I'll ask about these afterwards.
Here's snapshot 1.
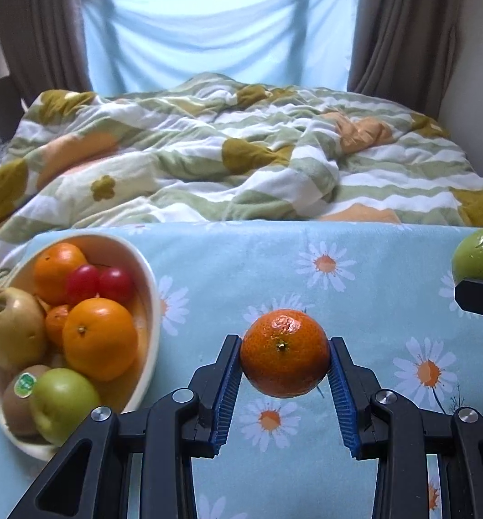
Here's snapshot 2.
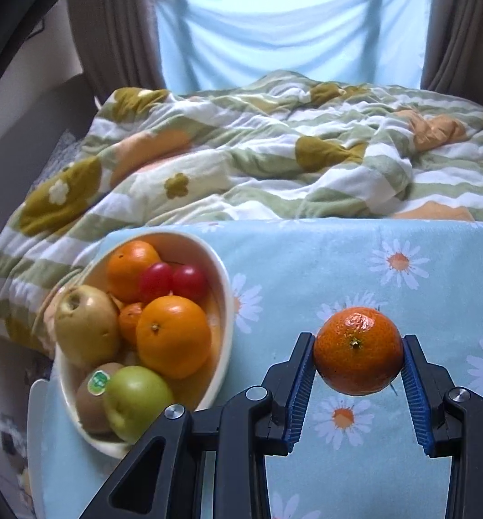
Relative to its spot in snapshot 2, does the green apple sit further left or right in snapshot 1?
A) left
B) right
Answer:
A
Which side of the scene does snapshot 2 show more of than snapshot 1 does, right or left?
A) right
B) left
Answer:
B
